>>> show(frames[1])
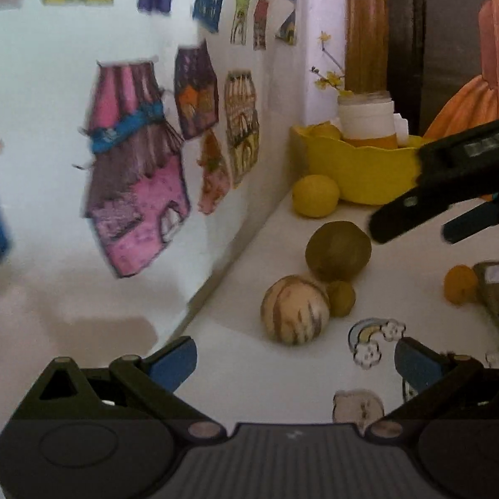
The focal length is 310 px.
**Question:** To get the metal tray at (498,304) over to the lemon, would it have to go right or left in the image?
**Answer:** Left

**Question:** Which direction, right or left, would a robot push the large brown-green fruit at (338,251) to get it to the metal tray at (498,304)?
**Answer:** Right

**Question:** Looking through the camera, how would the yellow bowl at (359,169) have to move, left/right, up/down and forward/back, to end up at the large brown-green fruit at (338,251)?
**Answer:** 46 mm to the left, 112 mm down, 117 mm back

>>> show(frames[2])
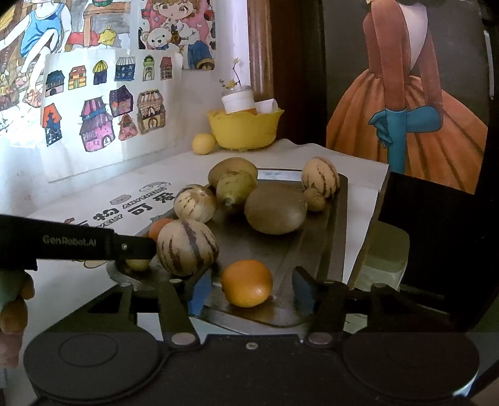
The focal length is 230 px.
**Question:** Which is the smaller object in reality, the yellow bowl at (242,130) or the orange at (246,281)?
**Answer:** The orange

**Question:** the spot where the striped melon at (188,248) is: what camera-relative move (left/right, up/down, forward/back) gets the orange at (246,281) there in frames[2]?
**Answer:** 46 mm to the left, 17 mm up, 28 mm forward

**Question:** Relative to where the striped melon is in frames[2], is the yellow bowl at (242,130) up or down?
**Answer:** Up

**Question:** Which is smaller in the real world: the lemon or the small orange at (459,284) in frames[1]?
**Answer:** The small orange

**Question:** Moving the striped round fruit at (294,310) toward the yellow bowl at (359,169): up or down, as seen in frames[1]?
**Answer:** Up

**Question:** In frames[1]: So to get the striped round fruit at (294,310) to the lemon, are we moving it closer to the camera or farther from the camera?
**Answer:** Farther

